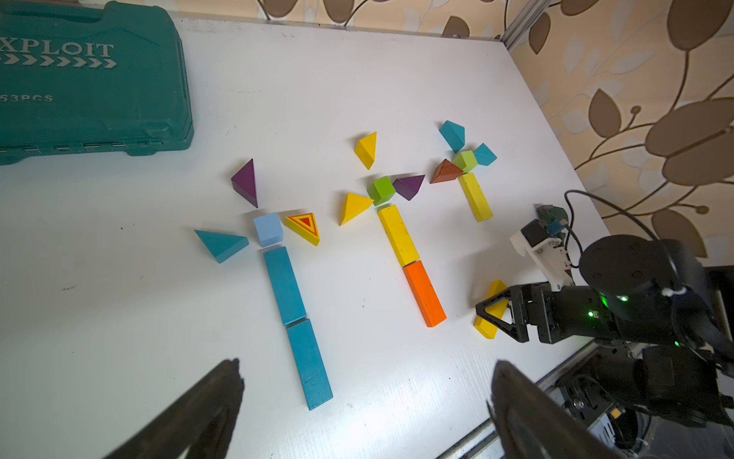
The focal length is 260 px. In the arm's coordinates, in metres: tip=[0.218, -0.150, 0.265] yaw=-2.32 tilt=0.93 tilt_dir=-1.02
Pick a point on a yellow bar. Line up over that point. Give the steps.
Yellow bar: pixel (396, 230)
Spot straight below the gripper: (300, 356)
Gap right in the picture ≈ 0.129 m
Gap up in the picture ≈ 0.167 m
Picture right, in the arm's axes = (cos(yaw), sin(yaw)) = (cos(-2.32), sin(-2.32)) = (-0.681, -0.732)
Picture up, in the arm's axes = (-sin(yaw), cos(yaw)) = (0.732, -0.681)
Move = gap right × picture right + gap up × picture up = 0.129 × (-0.681, -0.732) + 0.167 × (0.732, -0.681) = (0.034, -0.208) m
New position = tip + move = (0.218, -0.150) + (0.034, -0.208) = (0.252, -0.358) m
Length of the move = √(0.034² + (-0.208)²) = 0.211 m
Lined up already (within 0.02 m)? 0.211 ≥ 0.02, so no
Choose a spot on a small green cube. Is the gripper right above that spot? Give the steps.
Small green cube: pixel (380, 192)
Spot straight below the gripper: (300, 356)
Gap right in the picture ≈ 0.098 m
Gap up in the picture ≈ 0.216 m
Picture right, in the arm's axes = (cos(yaw), sin(yaw)) = (cos(-2.32), sin(-2.32)) = (-0.681, -0.732)
Picture up, in the arm's axes = (-sin(yaw), cos(yaw)) = (0.732, -0.681)
Move = gap right × picture right + gap up × picture up = 0.098 × (-0.681, -0.732) + 0.216 × (0.732, -0.681) = (0.091, -0.219) m
New position = tip + move = (0.218, -0.150) + (0.091, -0.219) = (0.309, -0.369) m
Length of the move = √(0.091² + (-0.219)²) = 0.237 m
Lined up (within 0.02 m)? 0.237 ≥ 0.02, so no
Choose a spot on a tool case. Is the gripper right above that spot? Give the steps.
Tool case: pixel (95, 87)
Spot straight below the gripper: (300, 356)
Gap right in the picture ≈ -0.257 m
Gap up in the picture ≈ 0.265 m
Picture right, in the arm's axes = (cos(yaw), sin(yaw)) = (cos(-2.32), sin(-2.32)) = (-0.681, -0.732)
Picture up, in the arm's axes = (-sin(yaw), cos(yaw)) = (0.732, -0.681)
Move = gap right × picture right + gap up × picture up = -0.257 × (-0.681, -0.732) + 0.265 × (0.732, -0.681) = (0.369, 0.008) m
New position = tip + move = (0.218, -0.150) + (0.369, 0.008) = (0.587, -0.142) m
Length of the move = √(0.369² + 0.008²) = 0.369 m
Lined up (within 0.02 m)? 0.369 ≥ 0.02, so no
